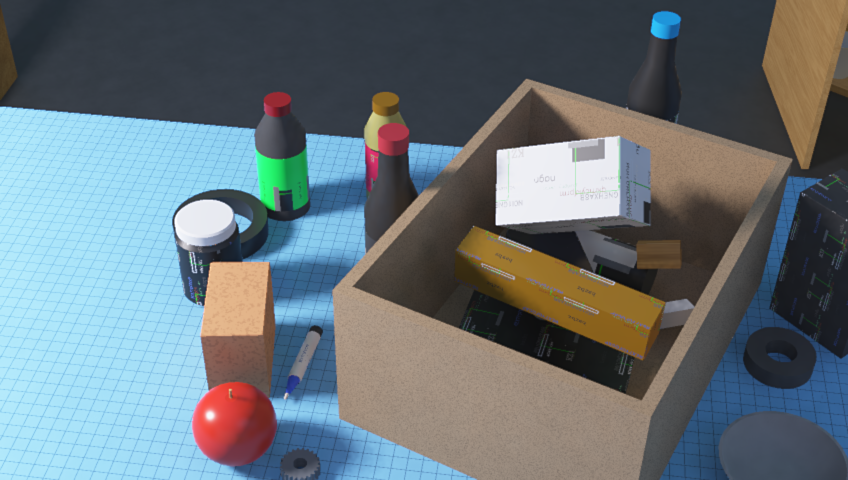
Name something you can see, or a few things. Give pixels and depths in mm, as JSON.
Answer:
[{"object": "block", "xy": [659, 254], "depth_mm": 1253}]

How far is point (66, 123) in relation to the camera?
1.564m

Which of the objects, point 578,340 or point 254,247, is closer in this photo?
point 578,340

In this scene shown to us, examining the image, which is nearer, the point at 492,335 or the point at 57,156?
the point at 492,335

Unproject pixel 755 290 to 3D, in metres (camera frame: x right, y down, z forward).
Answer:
(0.361, 0.055, 1.321)

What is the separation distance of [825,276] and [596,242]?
0.236m

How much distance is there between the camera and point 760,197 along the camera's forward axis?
1185mm

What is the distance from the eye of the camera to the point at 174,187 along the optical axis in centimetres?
146.4

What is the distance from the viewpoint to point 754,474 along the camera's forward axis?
113.3 centimetres

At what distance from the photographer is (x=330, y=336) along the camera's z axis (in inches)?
50.08

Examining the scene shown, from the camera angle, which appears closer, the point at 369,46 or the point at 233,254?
the point at 233,254

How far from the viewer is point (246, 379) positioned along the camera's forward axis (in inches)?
46.67

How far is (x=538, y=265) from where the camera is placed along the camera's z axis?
1.154 meters

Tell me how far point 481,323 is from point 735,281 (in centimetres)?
26.7

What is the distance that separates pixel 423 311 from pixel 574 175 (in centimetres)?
22.9

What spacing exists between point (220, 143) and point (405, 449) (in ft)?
1.810

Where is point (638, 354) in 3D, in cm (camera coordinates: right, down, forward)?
(20.0, 10.7, 113.0)

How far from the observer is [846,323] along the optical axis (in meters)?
1.228
